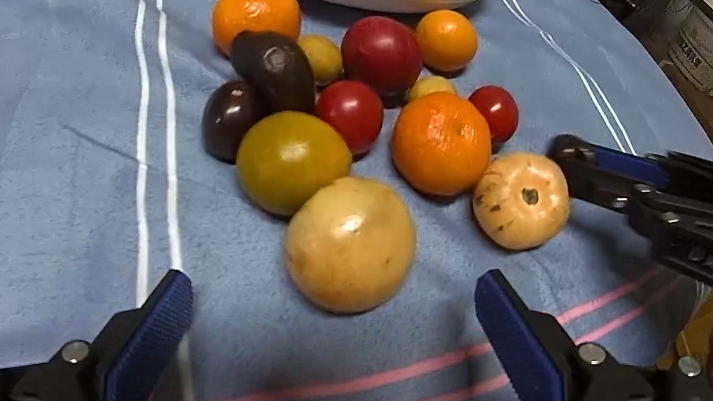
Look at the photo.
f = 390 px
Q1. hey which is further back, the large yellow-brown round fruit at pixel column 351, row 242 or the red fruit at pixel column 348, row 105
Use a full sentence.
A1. Depth comparison of the large yellow-brown round fruit at pixel column 351, row 242 and the red fruit at pixel column 348, row 105: the farther is the red fruit.

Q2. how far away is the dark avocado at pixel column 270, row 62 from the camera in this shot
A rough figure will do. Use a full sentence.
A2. Relative to the camera, the dark avocado at pixel column 270, row 62 sits at a depth of 15 centimetres.

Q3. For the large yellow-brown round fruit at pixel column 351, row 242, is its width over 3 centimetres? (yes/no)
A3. yes

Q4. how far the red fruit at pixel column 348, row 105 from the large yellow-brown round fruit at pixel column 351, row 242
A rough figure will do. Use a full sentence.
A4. The 3D distance between the red fruit at pixel column 348, row 105 and the large yellow-brown round fruit at pixel column 351, row 242 comes to 7 centimetres.

